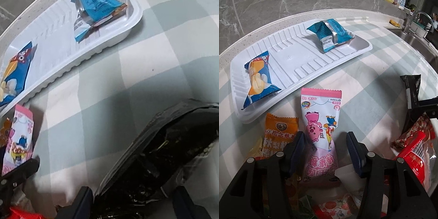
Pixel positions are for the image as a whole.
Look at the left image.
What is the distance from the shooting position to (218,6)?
5.88 inches

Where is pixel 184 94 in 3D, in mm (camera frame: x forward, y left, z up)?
(136, -60, 14)

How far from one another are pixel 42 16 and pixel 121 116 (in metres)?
0.285

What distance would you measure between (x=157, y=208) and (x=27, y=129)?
175 millimetres

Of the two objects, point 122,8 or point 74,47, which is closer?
point 122,8

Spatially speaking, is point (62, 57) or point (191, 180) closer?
point (191, 180)

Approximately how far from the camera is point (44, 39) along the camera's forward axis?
0.307 meters

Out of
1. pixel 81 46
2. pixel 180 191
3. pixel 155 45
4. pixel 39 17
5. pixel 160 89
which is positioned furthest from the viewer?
pixel 39 17

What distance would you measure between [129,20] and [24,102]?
0.188 m

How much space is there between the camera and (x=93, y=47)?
17.3 centimetres

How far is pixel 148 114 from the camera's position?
14.6cm

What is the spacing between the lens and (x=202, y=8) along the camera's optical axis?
0.159 m

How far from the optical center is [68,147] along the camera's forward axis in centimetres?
18.0

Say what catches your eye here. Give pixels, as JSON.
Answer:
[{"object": "black bag", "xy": [166, 158]}]

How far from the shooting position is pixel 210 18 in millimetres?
149

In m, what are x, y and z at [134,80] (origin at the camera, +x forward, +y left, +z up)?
(0.166, -0.023, 0.027)

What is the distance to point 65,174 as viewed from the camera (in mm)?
171

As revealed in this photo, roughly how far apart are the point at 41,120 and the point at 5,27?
27.8 centimetres
